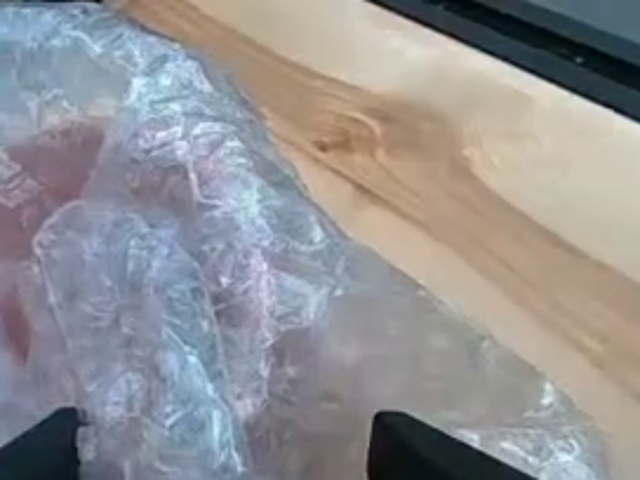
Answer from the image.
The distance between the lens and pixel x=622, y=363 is 19 centimeters.
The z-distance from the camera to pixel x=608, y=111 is 23 centimeters.
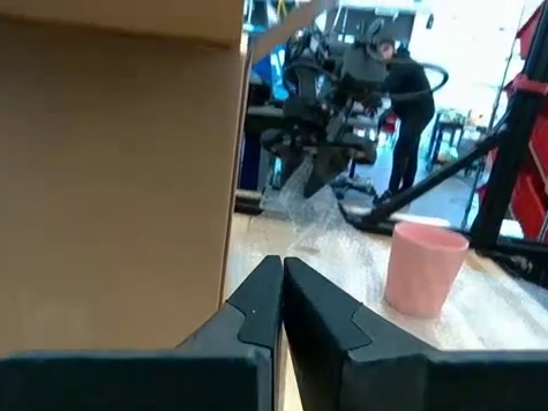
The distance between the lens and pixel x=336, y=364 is 6 centimeters.
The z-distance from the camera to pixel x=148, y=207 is 25 centimeters.
